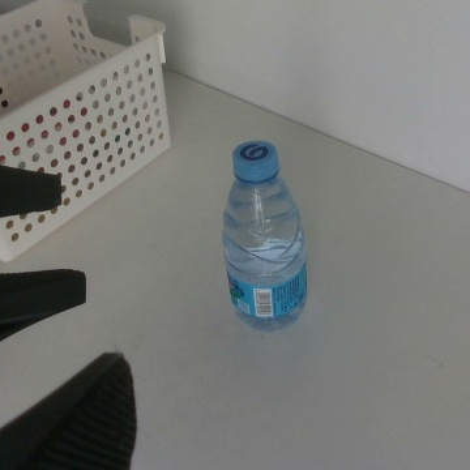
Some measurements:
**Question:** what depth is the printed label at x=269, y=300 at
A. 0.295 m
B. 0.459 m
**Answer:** B

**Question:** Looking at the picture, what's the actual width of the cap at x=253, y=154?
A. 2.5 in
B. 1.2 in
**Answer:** B

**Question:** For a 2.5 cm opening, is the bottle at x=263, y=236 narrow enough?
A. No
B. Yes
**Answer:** A

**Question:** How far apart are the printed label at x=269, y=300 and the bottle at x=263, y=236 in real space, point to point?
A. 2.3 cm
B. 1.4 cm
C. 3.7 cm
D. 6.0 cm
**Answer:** D

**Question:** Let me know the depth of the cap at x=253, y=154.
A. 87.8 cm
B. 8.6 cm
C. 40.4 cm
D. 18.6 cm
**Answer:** C

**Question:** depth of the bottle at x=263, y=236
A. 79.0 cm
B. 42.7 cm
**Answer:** B

